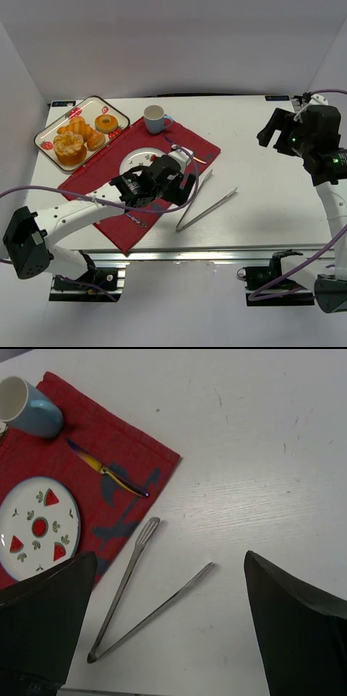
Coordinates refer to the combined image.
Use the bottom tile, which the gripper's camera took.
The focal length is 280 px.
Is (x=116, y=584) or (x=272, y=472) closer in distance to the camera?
(x=272, y=472)

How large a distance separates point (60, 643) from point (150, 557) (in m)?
0.373

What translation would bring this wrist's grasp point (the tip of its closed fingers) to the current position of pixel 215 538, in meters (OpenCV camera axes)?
(0.069, 0.007, 0.296)

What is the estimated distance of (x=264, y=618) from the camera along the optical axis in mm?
117

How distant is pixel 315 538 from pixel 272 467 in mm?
122

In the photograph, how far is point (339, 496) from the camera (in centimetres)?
39.1

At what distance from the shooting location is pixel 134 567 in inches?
19.17

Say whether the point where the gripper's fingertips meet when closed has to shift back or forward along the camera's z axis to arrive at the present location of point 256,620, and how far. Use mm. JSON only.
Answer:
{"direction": "back", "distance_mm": 20}

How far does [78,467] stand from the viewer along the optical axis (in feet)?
1.772

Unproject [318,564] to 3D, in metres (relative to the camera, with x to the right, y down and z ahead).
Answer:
(0.205, 0.060, 0.391)

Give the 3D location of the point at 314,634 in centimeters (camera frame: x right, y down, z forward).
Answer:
(3.9, 3.1, 7.6)

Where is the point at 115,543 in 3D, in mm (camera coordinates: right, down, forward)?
(-101, 36, 494)

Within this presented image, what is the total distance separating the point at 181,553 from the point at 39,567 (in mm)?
284

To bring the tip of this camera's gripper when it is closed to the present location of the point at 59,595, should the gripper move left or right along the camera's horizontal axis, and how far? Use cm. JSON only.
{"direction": "left", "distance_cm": 4.0}

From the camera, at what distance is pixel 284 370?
1.435ft

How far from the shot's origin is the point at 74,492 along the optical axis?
538 millimetres

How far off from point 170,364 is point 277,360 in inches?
7.18

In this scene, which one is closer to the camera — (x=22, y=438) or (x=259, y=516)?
(x=259, y=516)

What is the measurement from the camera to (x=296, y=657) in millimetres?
87

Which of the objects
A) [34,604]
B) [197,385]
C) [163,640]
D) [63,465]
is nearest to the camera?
[34,604]

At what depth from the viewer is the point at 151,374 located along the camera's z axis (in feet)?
1.704

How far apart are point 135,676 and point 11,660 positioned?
45.0cm

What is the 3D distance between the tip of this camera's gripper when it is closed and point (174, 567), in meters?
0.318

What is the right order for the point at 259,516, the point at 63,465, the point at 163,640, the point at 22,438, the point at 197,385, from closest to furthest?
the point at 259,516 < the point at 163,640 < the point at 197,385 < the point at 63,465 < the point at 22,438

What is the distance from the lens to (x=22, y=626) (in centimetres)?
8.0

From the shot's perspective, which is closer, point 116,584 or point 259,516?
point 259,516

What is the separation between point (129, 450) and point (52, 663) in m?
0.445
